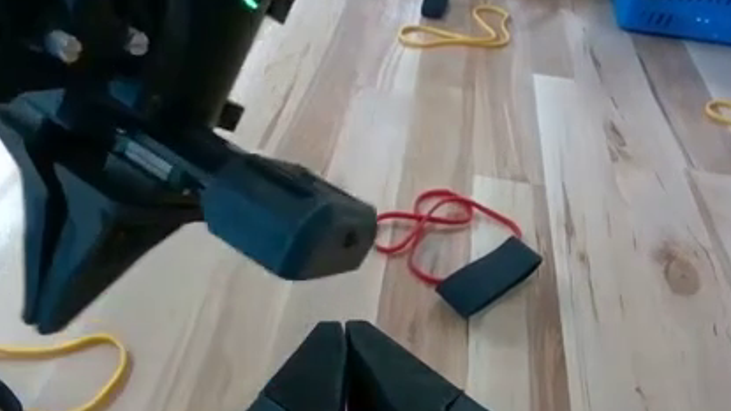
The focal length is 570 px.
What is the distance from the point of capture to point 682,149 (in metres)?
0.410

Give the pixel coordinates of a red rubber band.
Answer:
[434, 219]

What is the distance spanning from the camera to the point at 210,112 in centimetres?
17.5

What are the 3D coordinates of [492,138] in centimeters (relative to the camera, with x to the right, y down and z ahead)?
(8.3, -4.4, 40.0)

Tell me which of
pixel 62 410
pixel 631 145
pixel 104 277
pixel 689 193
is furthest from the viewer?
pixel 631 145

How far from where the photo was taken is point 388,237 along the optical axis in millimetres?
317

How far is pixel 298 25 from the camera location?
0.504 metres

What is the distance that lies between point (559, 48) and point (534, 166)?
0.176 meters

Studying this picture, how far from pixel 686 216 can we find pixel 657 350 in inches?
4.36

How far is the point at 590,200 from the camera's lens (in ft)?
1.180

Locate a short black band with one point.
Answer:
(487, 274)

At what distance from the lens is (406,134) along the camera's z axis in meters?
0.394

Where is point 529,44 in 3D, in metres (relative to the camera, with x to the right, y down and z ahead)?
(0.135, -0.134, 0.511)

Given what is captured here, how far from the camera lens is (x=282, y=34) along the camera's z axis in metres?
0.489

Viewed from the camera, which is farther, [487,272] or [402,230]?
[402,230]

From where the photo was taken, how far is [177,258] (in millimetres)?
287

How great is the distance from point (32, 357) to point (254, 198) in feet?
0.549

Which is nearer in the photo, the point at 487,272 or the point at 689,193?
the point at 487,272

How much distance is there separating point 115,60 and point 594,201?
11.66 inches
